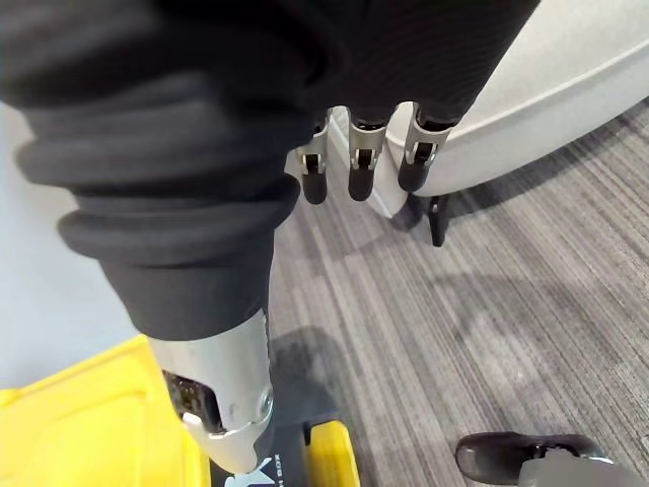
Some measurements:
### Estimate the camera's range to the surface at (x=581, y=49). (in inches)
~11.3 inches.

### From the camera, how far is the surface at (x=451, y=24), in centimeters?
~5.3 centimeters.

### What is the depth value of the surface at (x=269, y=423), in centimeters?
~7.9 centimeters.

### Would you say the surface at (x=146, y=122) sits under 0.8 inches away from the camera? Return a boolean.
False

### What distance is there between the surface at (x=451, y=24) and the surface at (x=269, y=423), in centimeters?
~9.4 centimeters.

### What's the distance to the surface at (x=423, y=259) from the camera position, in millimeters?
~636 millimeters.

